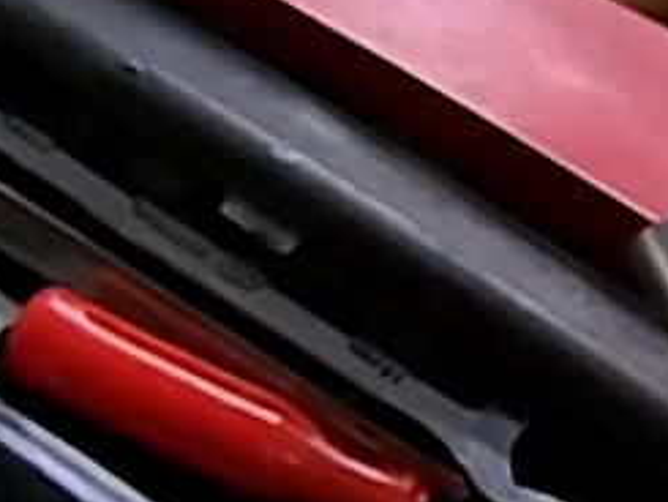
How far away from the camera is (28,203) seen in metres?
0.349

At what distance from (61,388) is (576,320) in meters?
0.110

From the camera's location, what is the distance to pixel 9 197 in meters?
0.350

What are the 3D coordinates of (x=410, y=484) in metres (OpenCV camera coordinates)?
(0.016, 0.048, 0.320)

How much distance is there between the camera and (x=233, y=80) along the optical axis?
1.164 feet

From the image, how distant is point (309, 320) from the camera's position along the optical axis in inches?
13.25

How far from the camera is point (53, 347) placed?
32.5 centimetres

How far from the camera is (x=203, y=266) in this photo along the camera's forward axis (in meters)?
0.340

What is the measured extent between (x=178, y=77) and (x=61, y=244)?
46 millimetres

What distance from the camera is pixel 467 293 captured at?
33.9 cm

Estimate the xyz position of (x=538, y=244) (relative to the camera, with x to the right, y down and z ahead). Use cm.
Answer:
(4.5, -0.1, 34.3)

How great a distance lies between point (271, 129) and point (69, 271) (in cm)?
5.6

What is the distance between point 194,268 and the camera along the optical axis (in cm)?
34.0

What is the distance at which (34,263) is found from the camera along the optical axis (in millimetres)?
347

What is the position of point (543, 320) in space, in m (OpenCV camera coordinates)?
(0.044, 0.015, 0.331)
